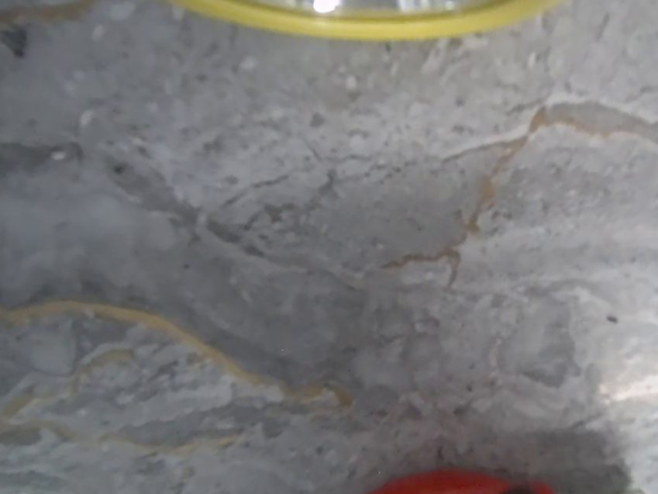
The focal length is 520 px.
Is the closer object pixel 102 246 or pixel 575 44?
pixel 575 44

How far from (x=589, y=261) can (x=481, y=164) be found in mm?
22

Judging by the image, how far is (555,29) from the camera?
0.069 m

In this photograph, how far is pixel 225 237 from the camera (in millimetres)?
87

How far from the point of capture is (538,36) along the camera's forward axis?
7.0cm

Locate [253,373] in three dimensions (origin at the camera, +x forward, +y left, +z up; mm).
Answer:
(91, 11, -20)

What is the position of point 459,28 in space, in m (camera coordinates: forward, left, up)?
(0.067, -0.017, 0.026)

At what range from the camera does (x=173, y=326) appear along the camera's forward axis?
0.304 feet

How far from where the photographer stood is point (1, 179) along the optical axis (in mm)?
94

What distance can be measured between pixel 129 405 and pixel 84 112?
1.75 inches

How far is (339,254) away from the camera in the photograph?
3.28 inches

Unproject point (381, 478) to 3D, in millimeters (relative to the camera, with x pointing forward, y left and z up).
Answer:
(89, -10, -38)

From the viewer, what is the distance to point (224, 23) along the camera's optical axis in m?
0.081

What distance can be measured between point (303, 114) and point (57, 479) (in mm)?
76

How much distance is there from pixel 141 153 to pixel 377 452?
58 mm

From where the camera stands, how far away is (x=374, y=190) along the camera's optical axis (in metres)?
0.080

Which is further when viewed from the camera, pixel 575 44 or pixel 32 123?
pixel 32 123

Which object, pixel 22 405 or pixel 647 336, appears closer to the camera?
pixel 647 336

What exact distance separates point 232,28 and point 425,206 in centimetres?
3.6

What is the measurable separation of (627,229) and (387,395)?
0.151 feet

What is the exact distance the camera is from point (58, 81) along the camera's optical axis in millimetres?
89
